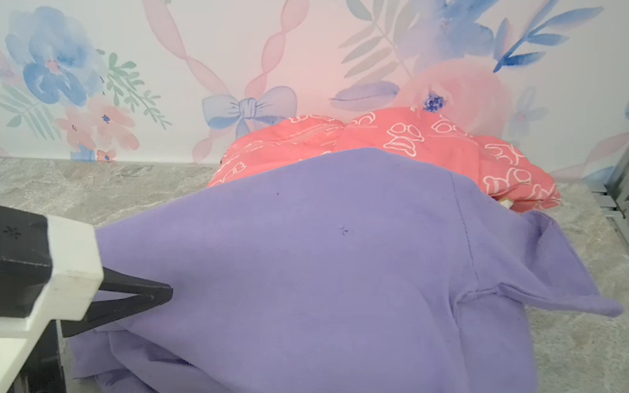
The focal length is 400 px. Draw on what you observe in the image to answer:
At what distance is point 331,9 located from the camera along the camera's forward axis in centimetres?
52.4

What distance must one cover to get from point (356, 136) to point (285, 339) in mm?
233

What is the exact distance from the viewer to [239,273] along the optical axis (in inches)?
11.76

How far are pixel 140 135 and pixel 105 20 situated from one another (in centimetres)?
16.2

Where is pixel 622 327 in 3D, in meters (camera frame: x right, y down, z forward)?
(0.285, 0.120, 0.419)

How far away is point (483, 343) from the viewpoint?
0.302m

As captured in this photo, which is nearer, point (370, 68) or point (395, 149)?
point (395, 149)

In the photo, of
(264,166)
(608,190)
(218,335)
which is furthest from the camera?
(608,190)

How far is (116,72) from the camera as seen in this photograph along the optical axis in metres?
0.576

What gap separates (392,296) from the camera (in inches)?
11.74

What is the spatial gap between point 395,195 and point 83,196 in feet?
1.551

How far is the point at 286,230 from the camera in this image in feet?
1.023

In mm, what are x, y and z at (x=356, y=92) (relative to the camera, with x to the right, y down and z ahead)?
(50, -128, 578)

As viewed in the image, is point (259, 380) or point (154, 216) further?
point (154, 216)

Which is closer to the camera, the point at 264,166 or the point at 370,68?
the point at 264,166

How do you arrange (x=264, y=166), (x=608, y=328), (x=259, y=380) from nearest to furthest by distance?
(x=259, y=380), (x=264, y=166), (x=608, y=328)

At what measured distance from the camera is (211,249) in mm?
316

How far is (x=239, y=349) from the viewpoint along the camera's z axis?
0.267 m

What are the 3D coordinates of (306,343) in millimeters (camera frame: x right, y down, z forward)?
(-7, 95, 265)

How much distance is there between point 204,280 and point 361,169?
15.6 cm

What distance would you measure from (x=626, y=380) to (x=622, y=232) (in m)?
0.225

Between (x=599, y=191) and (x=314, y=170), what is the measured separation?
456 mm

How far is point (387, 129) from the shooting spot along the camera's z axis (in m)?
0.451
